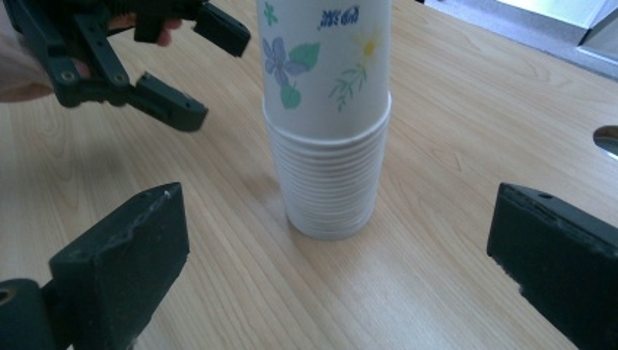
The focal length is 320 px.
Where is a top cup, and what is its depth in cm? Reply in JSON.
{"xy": [325, 37], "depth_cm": 12.0}
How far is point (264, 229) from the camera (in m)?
0.249
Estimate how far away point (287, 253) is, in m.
0.236
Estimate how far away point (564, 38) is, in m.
1.411
